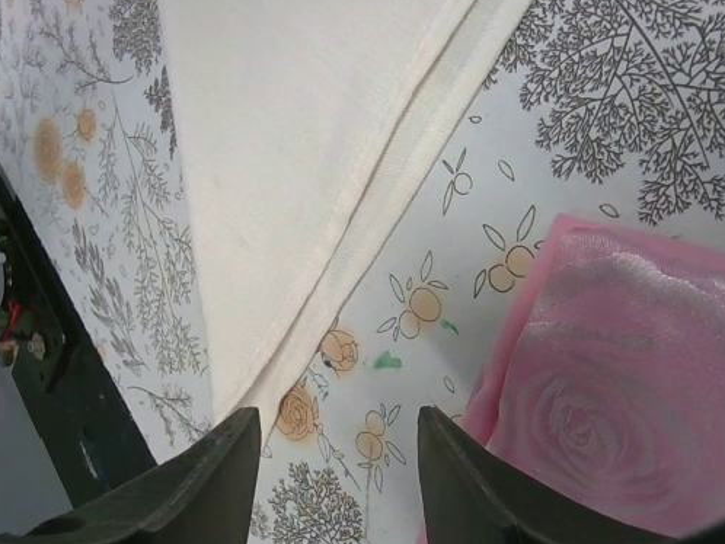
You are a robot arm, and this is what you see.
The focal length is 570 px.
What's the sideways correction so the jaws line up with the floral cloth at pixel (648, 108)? 0.080 m right.
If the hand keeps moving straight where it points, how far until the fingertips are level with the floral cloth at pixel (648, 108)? Around 0.059 m.
